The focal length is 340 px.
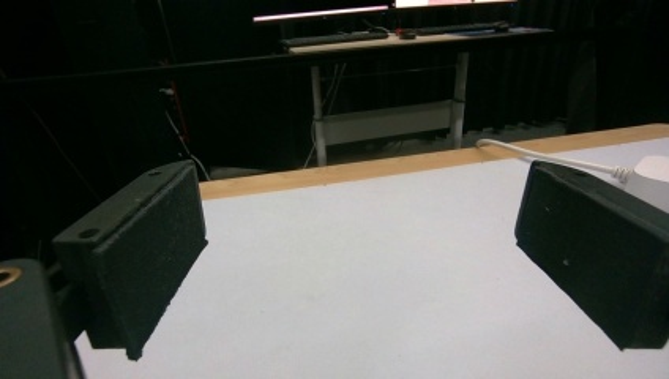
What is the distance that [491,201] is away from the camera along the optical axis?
34.0 centimetres

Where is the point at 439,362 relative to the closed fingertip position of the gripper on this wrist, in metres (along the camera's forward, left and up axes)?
(0.075, -0.048, -0.089)

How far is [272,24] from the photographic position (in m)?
1.483

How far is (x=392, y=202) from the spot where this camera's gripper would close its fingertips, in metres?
0.245

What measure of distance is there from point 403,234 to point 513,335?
119mm

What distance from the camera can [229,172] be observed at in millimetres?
2042

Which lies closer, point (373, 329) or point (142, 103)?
point (373, 329)

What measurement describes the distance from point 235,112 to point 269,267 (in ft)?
5.756

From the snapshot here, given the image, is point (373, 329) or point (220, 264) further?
point (220, 264)

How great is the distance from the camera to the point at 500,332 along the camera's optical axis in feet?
0.663

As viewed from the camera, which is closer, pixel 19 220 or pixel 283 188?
pixel 283 188

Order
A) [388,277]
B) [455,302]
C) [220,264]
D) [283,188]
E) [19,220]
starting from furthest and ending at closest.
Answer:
[19,220] → [283,188] → [220,264] → [388,277] → [455,302]

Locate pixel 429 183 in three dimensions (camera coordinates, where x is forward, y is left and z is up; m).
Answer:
(0.383, -0.109, 0.005)

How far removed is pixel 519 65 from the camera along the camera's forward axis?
2.568 metres

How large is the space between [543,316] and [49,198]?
133.9 centimetres

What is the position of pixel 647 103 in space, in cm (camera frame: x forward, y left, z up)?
(106.5, -98.8, 26.7)

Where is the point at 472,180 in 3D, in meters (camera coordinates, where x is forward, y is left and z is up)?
(0.384, -0.157, 0.009)

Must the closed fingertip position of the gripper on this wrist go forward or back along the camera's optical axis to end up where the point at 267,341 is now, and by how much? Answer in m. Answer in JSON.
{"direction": "forward", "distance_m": 0.094}

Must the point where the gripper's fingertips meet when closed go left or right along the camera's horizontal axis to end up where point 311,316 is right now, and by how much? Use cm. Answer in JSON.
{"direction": "left", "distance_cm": 2.5}

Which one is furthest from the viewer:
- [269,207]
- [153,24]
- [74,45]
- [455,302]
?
[153,24]

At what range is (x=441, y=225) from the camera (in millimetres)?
308

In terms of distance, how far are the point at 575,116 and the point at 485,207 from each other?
5.624ft

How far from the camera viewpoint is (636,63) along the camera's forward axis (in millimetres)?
1059

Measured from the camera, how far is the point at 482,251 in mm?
271

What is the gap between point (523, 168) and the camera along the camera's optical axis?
1.333 ft

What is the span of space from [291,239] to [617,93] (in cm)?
130.5

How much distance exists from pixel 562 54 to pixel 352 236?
3.067m
